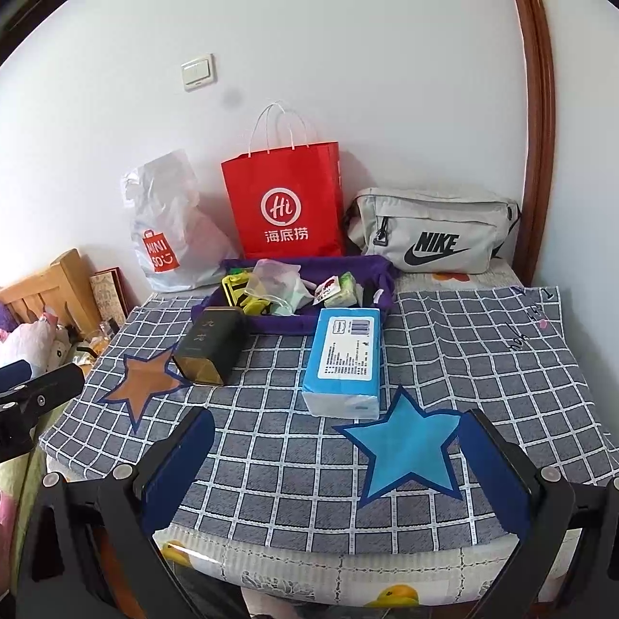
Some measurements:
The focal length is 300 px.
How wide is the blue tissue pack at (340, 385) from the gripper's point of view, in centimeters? Probably around 8.9 cm.
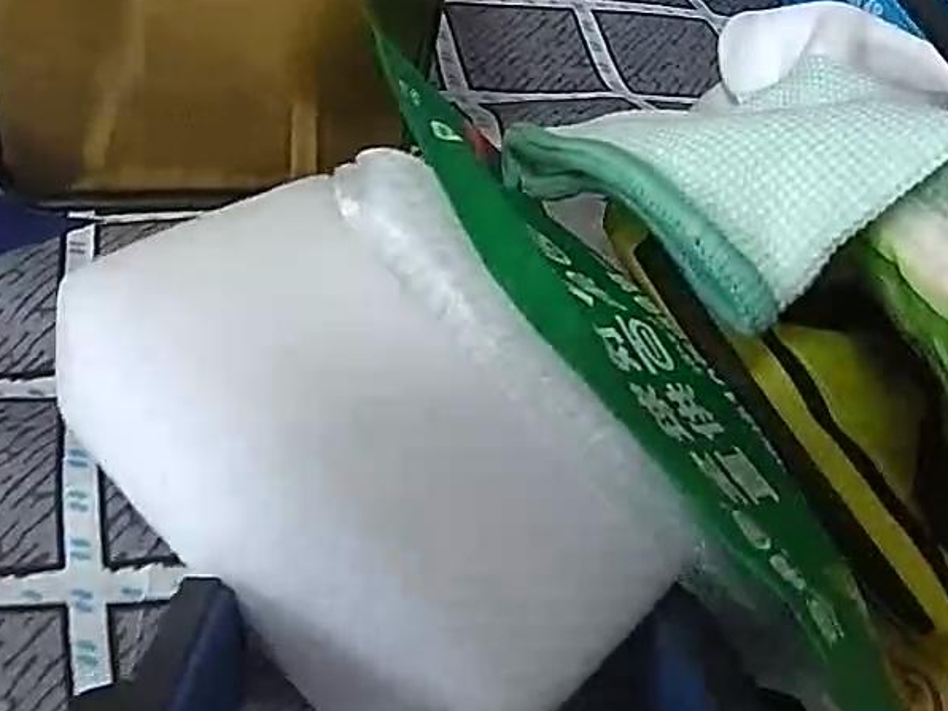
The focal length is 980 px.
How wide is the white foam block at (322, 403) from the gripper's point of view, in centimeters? Probably around 4.7 cm.
